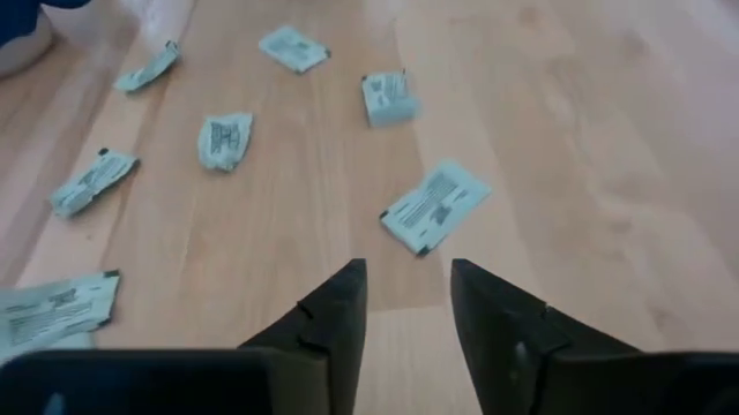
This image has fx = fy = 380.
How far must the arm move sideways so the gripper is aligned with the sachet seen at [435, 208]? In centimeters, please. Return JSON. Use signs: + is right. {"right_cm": 2.6}
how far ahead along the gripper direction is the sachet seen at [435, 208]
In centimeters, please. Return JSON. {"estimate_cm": 10.6}
